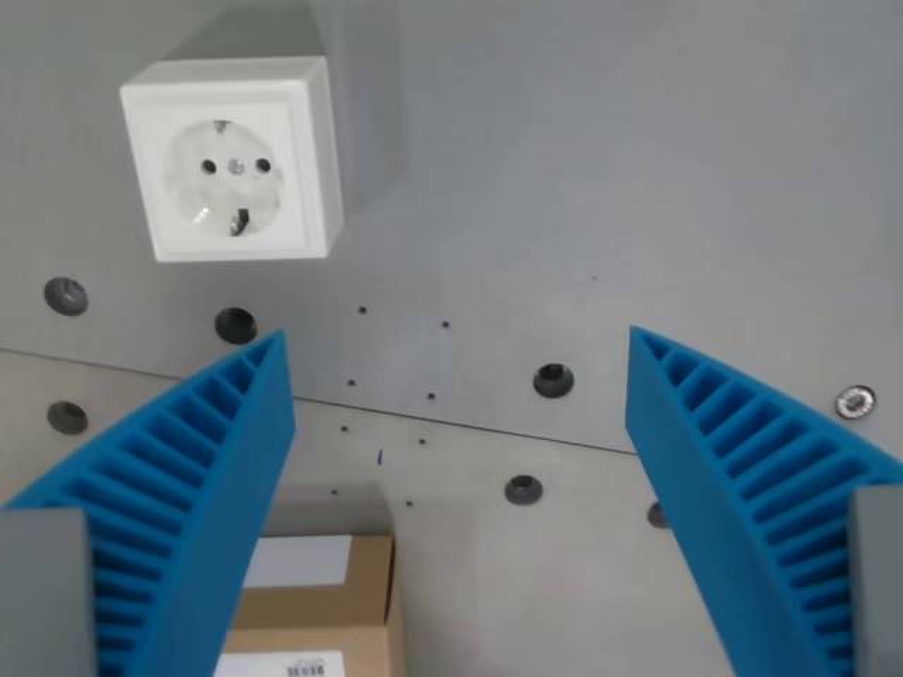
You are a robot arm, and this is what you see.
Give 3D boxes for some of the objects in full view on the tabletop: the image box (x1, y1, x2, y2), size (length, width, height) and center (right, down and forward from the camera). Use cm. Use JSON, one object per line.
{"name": "white power socket", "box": [121, 56, 343, 261], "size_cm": [6.3, 6.2, 5.1], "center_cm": [-7.4, -6.7, 31.0]}

